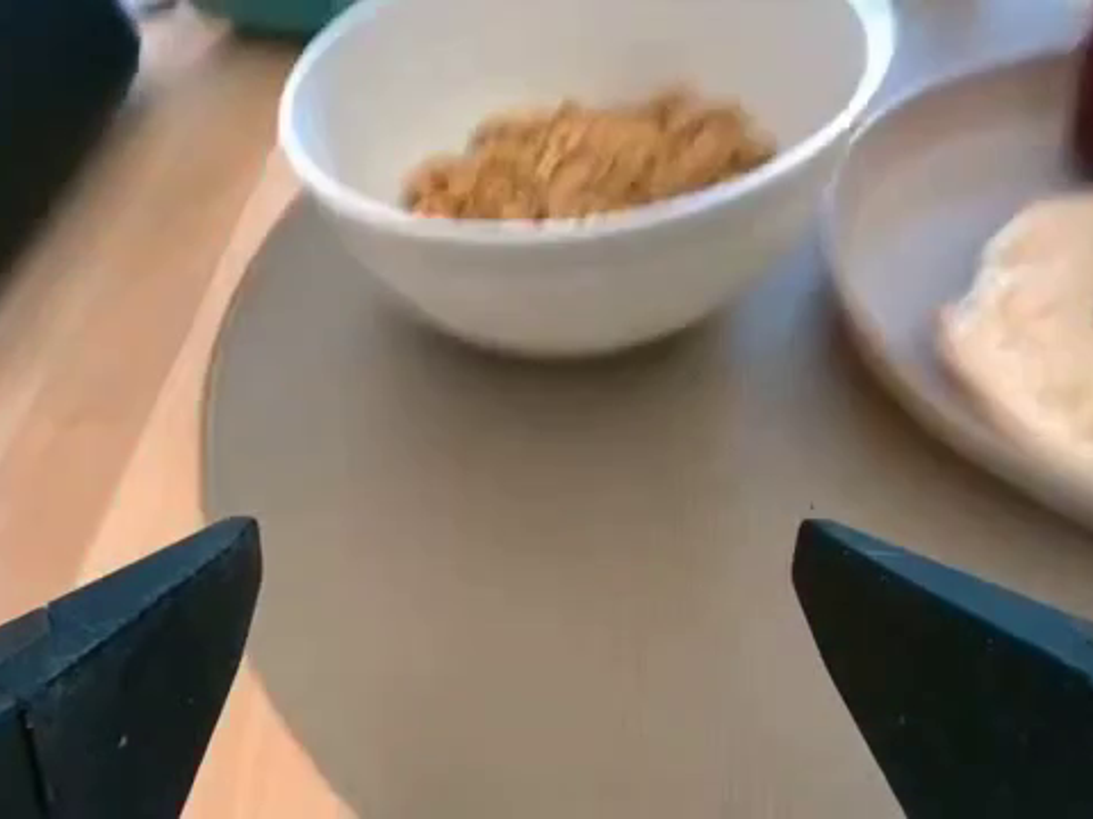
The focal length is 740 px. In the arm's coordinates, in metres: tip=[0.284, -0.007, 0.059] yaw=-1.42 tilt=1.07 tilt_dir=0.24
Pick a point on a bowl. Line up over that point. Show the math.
Bowl: pixel (574, 149)
Spot straight below the gripper: (556, 712)
Gap right in the picture ≈ 0.023 m
Gap up in the picture ≈ 0.155 m
Picture right, in the arm's axes = (cos(yaw), sin(yaw)) = (cos(-1.42), sin(-1.42)) = (0.150, -0.989)
Picture up, in the arm's axes = (-sin(yaw), cos(yaw)) = (0.989, 0.150)
Move = gap right × picture right + gap up × picture up = 0.023 × (0.150, -0.989) + 0.155 × (0.989, 0.150) = (0.157, 0.001) m
Goal = tip + move = (0.284, -0.007) + (0.157, 0.001) = (0.441, -0.006) m
Distance to move = √(0.157² + 0.001²) = 0.157 m
Already lined up (within 0.02 m)? 0.157 ≥ 0.02, so no
